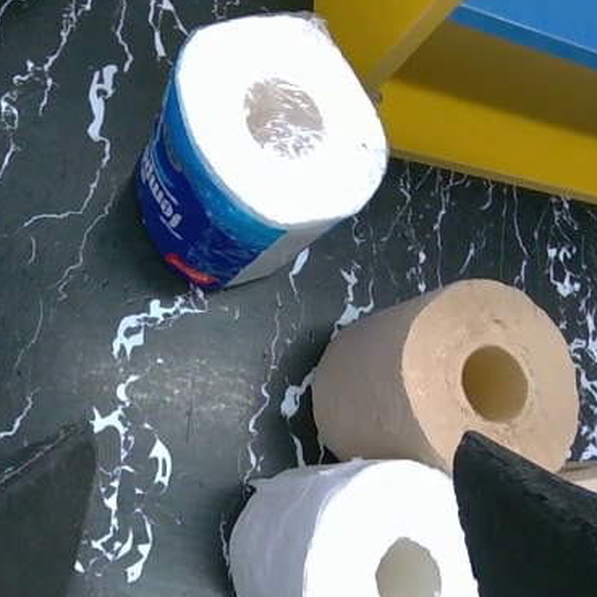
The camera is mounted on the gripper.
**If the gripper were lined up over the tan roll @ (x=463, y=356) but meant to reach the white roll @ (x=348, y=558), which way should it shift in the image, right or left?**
Left.

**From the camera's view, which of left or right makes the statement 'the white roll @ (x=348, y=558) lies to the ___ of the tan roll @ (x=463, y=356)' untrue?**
Right.

